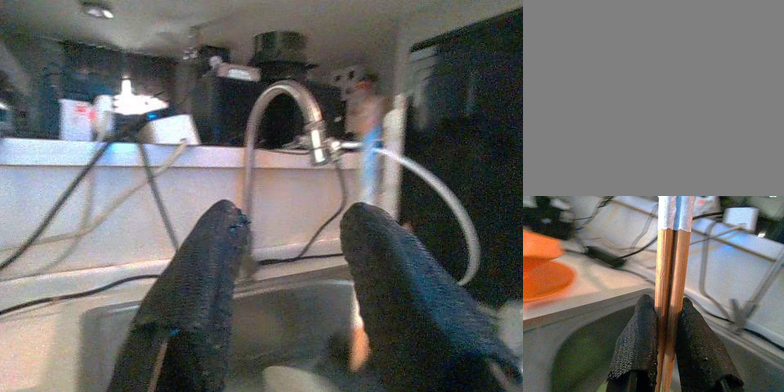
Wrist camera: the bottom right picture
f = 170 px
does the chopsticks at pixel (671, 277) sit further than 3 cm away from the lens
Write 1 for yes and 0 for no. 1
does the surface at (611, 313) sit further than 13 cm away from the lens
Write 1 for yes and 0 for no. 1
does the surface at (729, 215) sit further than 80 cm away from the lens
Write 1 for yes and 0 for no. 0
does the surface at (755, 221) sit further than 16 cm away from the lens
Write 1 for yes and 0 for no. 1
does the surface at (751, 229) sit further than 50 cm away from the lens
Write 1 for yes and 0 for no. 0
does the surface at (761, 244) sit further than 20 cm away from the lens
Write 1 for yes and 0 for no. 1
